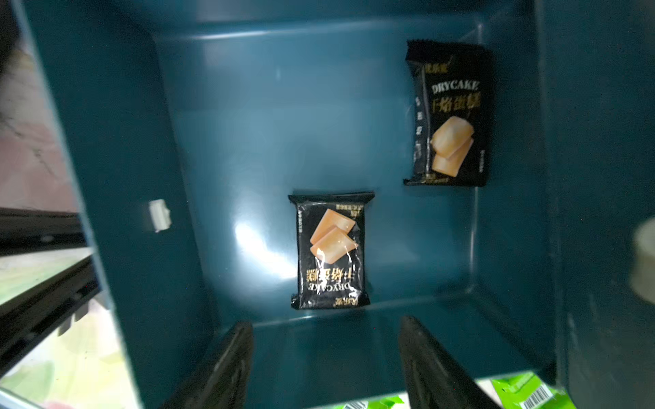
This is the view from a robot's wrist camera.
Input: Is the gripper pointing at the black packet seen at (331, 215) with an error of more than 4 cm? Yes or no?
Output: no
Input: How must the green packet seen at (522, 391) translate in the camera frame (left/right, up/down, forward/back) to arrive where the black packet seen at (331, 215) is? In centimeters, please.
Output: left by 15.9 cm / up by 13.8 cm / back by 4.9 cm
